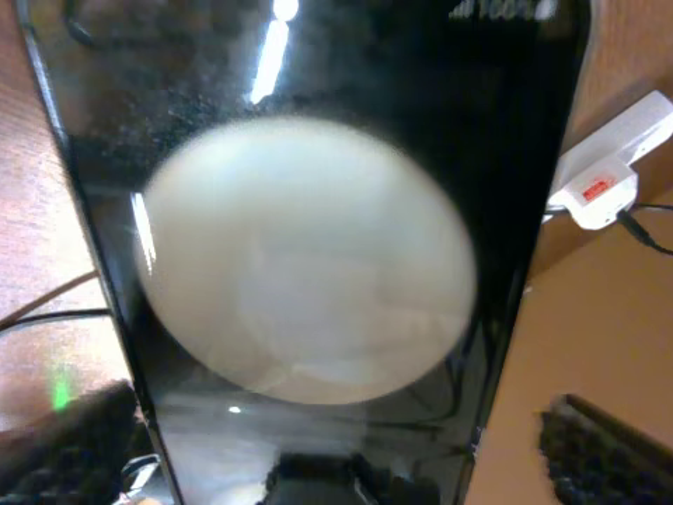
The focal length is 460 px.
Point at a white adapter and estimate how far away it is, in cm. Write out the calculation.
Location: (595, 180)
Opposite edges: (574, 218), (645, 96)
Span in pixels = sqrt((645 - 574)^2 + (218 - 96)^2) = 141 px
Actual span ≈ 10.8 cm
Depth = focal length * actual span / span in pixels = 460 * 10.8 / 141 = 35.2 cm
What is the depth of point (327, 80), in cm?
6.0
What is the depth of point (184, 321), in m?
0.078
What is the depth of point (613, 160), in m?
0.343
